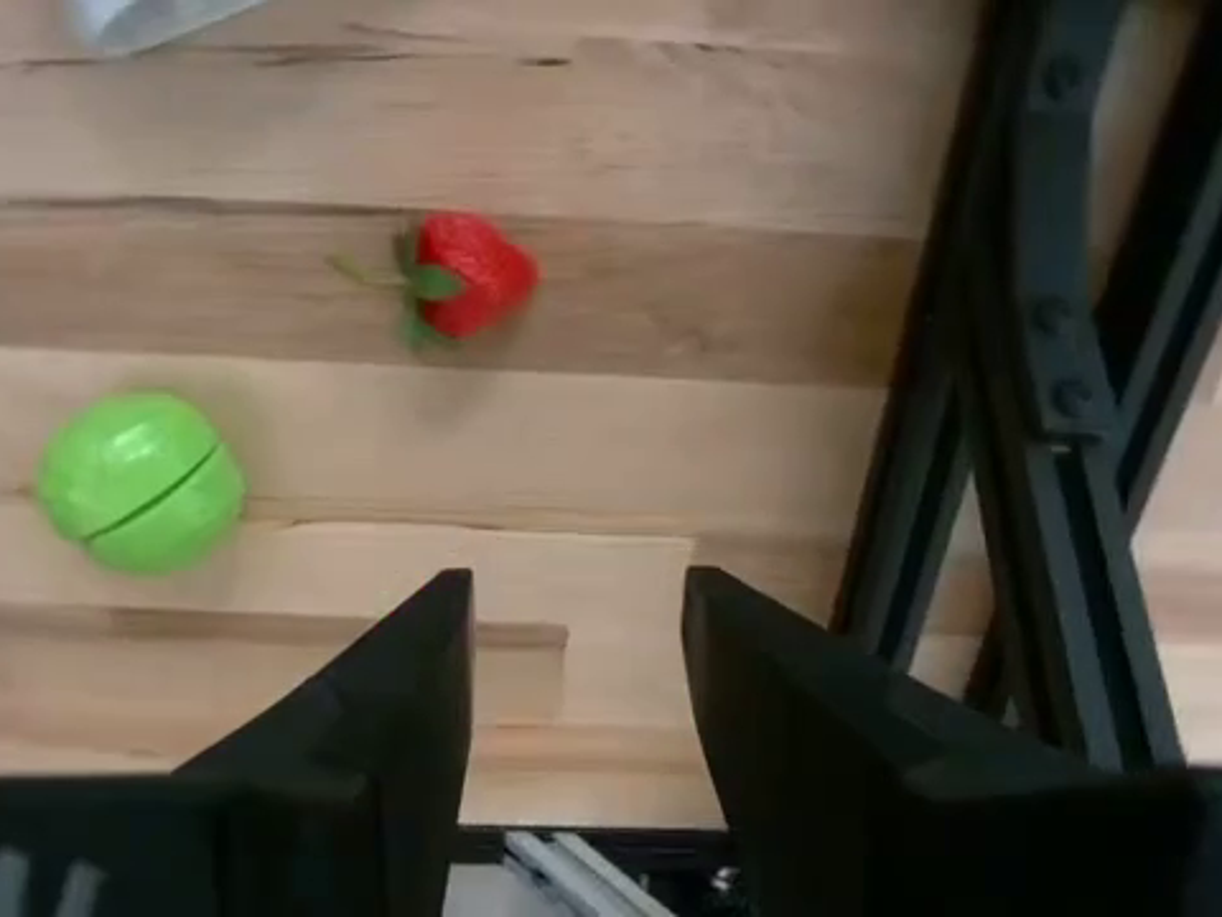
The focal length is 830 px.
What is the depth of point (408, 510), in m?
0.262
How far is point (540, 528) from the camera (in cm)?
26.7
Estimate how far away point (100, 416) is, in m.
0.217
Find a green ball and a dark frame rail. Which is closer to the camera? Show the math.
Green ball: pixel (141, 480), depth ≈ 21.2 cm
Dark frame rail: pixel (1006, 383), depth ≈ 18.8 cm
Comparison: 18.8 < 21.2
Answer: dark frame rail
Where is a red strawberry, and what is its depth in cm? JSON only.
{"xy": [462, 271], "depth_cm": 19.9}
